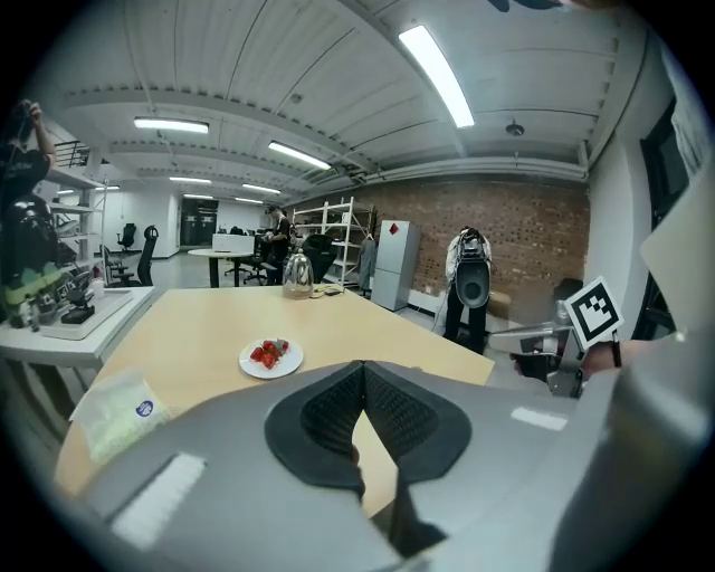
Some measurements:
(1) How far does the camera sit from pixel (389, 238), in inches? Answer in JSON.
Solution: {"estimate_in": 105.7}
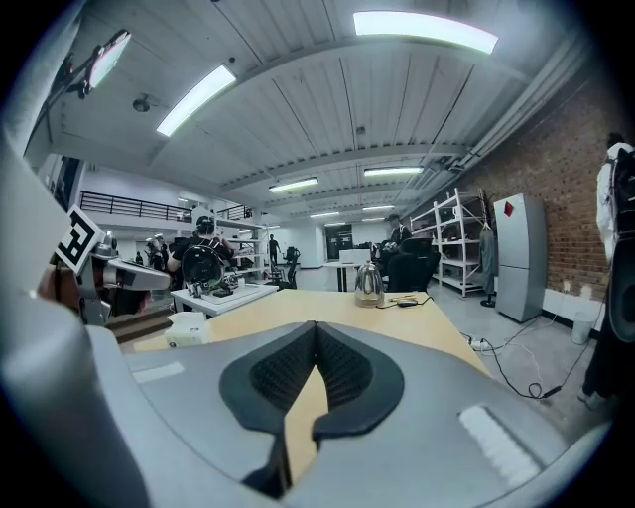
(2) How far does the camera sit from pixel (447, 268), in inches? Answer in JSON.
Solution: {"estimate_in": 127.7}
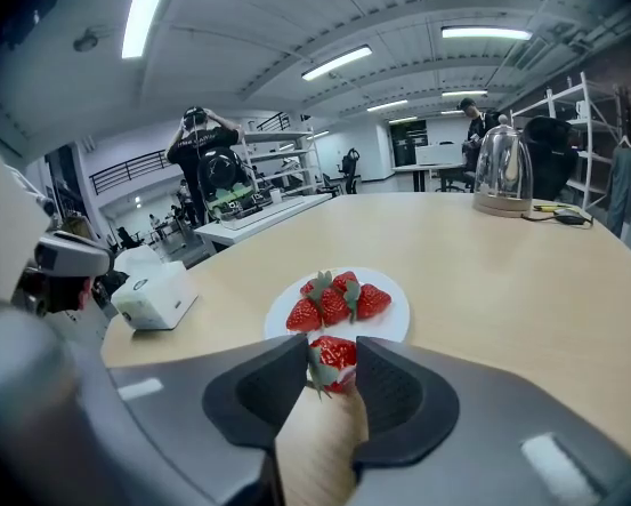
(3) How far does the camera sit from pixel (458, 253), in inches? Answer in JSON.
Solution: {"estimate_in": 8.2}
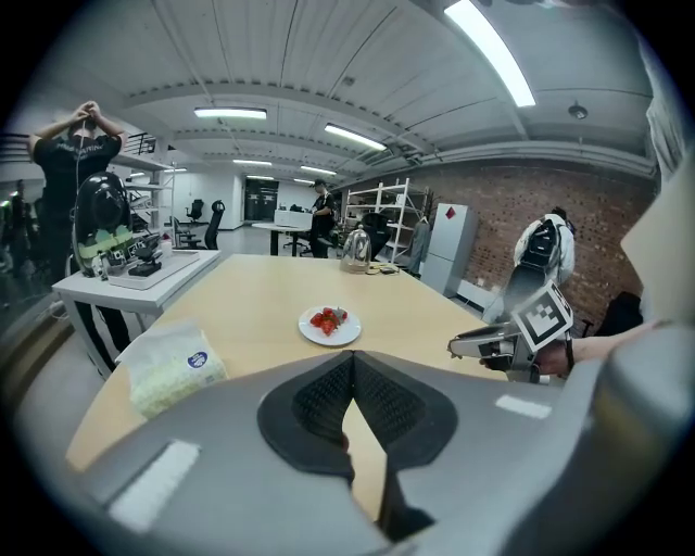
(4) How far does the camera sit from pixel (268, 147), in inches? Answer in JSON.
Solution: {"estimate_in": 142.7}
